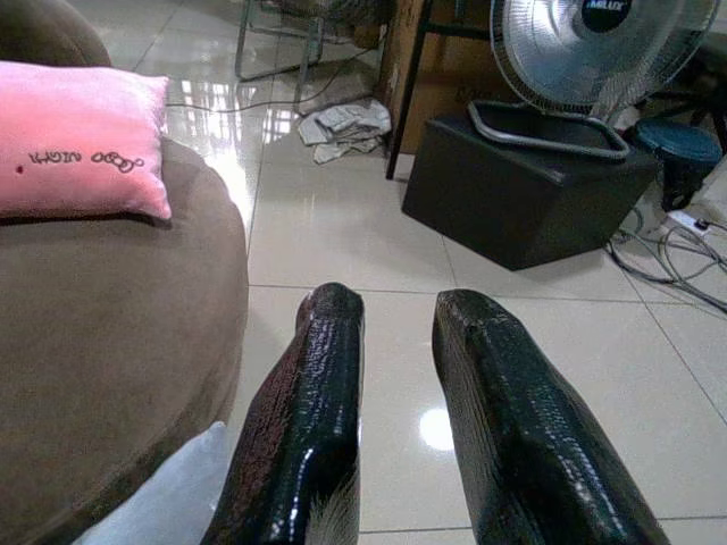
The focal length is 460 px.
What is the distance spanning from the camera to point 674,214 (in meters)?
1.389

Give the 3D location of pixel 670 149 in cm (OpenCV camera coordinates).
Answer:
(78.7, -30.5, 118.6)

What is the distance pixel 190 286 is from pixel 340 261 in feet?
1.940

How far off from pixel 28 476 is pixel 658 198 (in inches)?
56.46

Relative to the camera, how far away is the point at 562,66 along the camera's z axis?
0.986 metres

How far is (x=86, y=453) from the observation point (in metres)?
0.412

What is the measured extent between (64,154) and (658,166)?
121.9 centimetres

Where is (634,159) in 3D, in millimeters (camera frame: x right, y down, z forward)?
(644, -259, 1101)

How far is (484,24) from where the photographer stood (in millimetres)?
1169

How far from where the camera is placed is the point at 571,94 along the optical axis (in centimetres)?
101.1

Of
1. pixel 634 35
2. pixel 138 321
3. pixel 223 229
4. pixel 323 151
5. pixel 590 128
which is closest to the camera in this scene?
pixel 138 321

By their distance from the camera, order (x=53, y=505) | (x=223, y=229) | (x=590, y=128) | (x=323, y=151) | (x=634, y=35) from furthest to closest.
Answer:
(x=323, y=151) → (x=590, y=128) → (x=634, y=35) → (x=223, y=229) → (x=53, y=505)

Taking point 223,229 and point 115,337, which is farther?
point 223,229

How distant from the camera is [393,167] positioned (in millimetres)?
1385

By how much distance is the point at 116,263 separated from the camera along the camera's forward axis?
0.543 metres

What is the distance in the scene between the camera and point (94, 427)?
0.425m

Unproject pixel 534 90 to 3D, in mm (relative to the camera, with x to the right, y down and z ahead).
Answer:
(374, -390, 1015)

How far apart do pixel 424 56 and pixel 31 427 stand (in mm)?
1241

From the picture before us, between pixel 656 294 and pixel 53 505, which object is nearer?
pixel 53 505

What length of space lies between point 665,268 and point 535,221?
0.494m

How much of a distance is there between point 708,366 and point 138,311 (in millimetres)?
1182

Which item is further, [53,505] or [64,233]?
[64,233]

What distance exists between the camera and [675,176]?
1208 millimetres
